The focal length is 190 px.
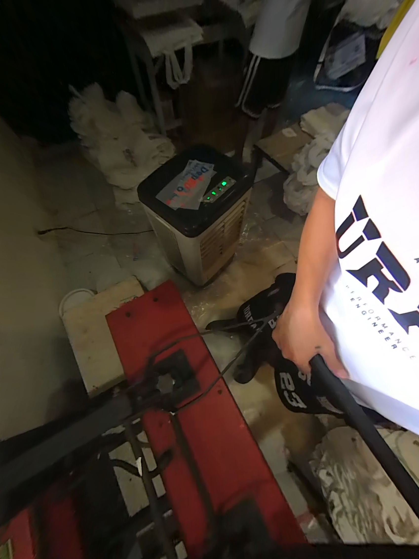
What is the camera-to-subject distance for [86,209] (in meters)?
1.60

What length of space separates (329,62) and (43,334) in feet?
9.87

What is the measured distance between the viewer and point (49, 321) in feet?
3.39

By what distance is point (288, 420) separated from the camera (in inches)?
42.42

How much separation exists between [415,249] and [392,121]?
0.394ft

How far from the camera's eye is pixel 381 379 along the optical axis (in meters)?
0.30

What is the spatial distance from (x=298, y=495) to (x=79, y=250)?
1946 mm

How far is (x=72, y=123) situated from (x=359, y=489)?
2.66 metres

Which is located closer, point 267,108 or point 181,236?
point 181,236

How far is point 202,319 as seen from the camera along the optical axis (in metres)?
1.23

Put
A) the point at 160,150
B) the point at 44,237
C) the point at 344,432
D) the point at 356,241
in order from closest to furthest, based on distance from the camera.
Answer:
the point at 356,241 → the point at 344,432 → the point at 44,237 → the point at 160,150

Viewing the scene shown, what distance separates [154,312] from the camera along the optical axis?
69.8 cm

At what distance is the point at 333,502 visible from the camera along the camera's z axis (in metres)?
0.62

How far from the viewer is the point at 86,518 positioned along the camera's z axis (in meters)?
0.59

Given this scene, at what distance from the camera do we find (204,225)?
0.69 meters

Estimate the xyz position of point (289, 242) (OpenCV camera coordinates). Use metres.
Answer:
(0.601, -0.278, 1.463)

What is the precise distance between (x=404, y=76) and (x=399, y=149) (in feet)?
0.18

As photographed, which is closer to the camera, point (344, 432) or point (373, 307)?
point (373, 307)

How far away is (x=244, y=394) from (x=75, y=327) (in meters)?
0.97

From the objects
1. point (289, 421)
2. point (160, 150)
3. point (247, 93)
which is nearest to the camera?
point (289, 421)

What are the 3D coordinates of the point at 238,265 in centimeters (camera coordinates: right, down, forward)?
(20.1, -10.0, 137.1)

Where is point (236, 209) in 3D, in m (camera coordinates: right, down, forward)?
(0.118, -0.301, 0.842)

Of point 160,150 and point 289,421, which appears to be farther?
point 160,150
